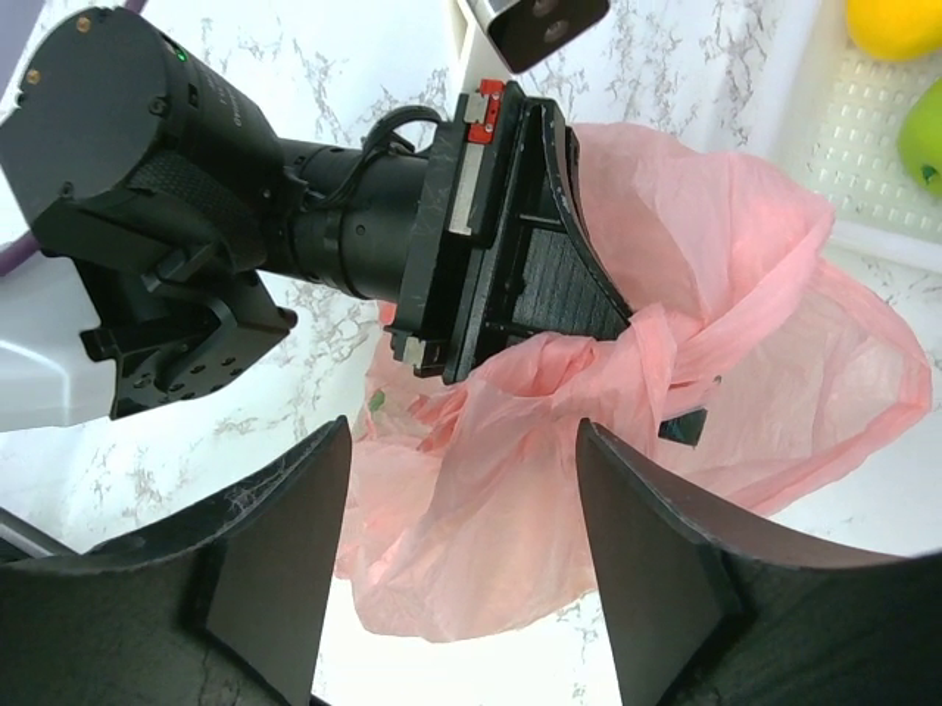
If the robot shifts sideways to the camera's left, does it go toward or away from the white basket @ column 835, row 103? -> Away from
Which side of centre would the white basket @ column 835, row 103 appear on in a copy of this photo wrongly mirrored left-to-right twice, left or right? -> Right
